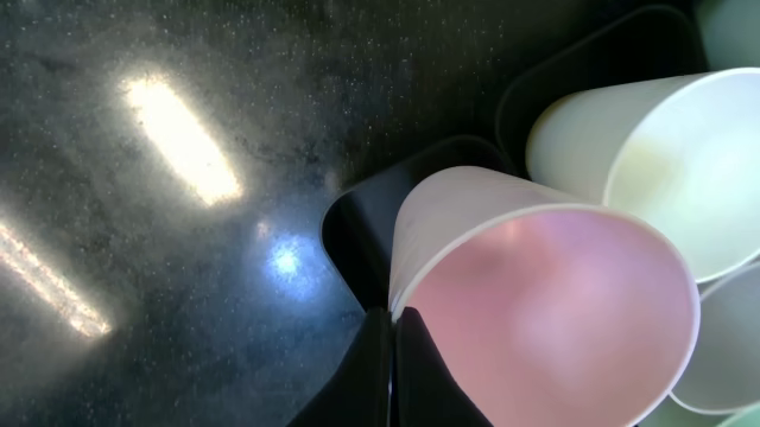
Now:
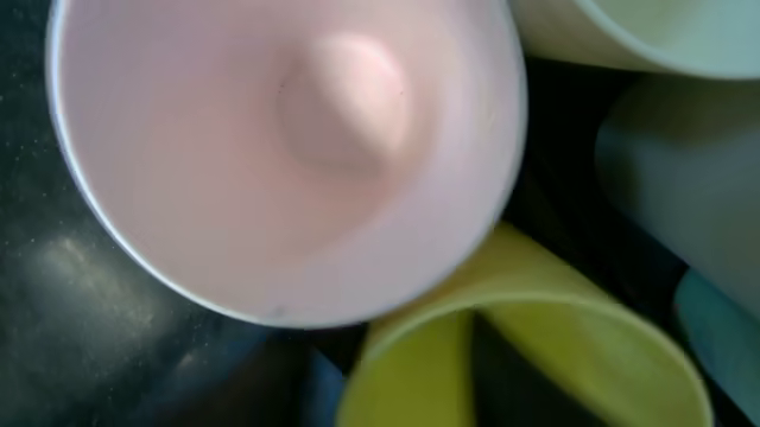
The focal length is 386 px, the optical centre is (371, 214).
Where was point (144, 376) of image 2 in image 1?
[230, 374]
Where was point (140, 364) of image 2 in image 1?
[229, 365]
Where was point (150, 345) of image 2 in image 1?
[241, 352]
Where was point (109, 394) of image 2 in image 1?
[198, 385]
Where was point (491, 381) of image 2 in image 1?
on the gripper
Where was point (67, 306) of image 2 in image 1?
[182, 318]
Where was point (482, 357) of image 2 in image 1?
on the gripper
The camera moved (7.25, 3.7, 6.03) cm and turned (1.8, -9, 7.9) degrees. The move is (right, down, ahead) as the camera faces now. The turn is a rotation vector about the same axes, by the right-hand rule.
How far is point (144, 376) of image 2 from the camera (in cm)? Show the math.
Same point in image 1: (230, 374)
Lens distortion: small
With the camera's turn undone = (230, 374) rotated by (-1.8, 9, -7.9) degrees = (317, 395)
Disparity in x = 317 − 144 = 173 px
Pixels from centre = 317 − 371 = -54 px
Depth = (focal length × move right − pixels from centre × move ahead) / disparity = (386 × 7.25 − (-54) × 6.03) / 173 = (2798.5 − (-325.62)) / 173 = 3124.12 / 173 = 18.1 cm
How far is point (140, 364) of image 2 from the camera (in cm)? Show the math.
Same point in image 1: (229, 365)
Lens distortion: small
With the camera's turn undone = (229, 365) rotated by (-1.8, 9, -7.9) degrees = (315, 386)
Disparity in x = 315 − 140 = 175 px
Pixels from centre = 315 − 371 = -56 px
Depth = (focal length × move right − pixels from centre × move ahead) / disparity = (386 × 7.25 − (-56) × 6.03) / 175 = (2798.5 − (-337.68)) / 175 = 3136.18 / 175 = 17.9 cm
